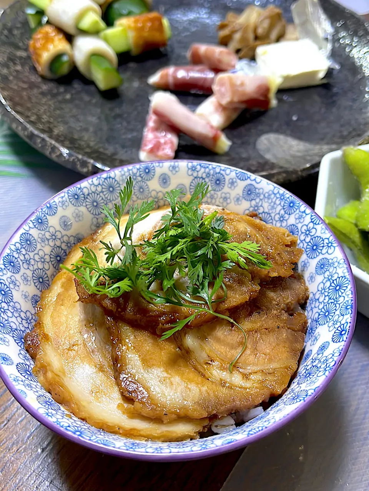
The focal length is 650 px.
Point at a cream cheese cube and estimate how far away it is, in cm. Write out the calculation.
Position in the image: (293, 63)
Opposite edges: (255, 56), (328, 68)
Size in the image = √((328 - 255)² + (68 - 56)²) = 74 px
Actual size ≈ 3.9 cm
Depth = focal length · actual size / size in the image = 650 · 3.9 / 74 = 34.3 cm
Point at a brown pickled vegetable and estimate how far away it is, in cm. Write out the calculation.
Position in the image: (252, 30)
Opposite edges: (219, 38), (293, 26)
Size in the image = √((293 - 219)² + (38 - 26)²) = 75 px
Actual size ≈ 4.2 cm
Depth = focal length · actual size / size in the image = 650 · 4.2 / 75 = 36.4 cm
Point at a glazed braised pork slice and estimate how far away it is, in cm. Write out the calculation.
Position in the image: (88, 363)
Opposite edges: (41, 295), (142, 438)
Size in the image = √((142 - 41)² + (438 - 295)²) = 175 px
Actual size ≈ 5.6 cm
Depth = focal length · actual size / size in the image = 650 · 5.6 / 175 = 20.8 cm
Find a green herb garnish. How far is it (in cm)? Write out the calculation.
Position in the image: (170, 257)
Opposite edges: (63, 267), (270, 262)
Size in the image = √((270 - 63)² + (267 - 262)²) = 207 px
Actual size ≈ 6.7 cm
Depth = focal length · actual size / size in the image = 650 · 6.7 / 207 = 21.0 cm
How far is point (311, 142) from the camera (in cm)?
31.6
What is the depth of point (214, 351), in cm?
20.8
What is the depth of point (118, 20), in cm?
36.0
